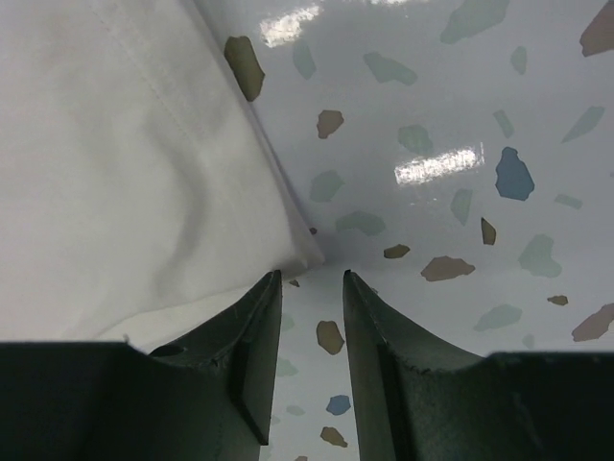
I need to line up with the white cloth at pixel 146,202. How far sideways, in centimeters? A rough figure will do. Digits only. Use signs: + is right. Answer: -6
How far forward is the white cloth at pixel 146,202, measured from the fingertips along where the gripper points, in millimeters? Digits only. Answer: 22
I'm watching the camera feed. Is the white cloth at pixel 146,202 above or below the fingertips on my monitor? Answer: above
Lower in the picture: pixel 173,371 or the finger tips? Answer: pixel 173,371
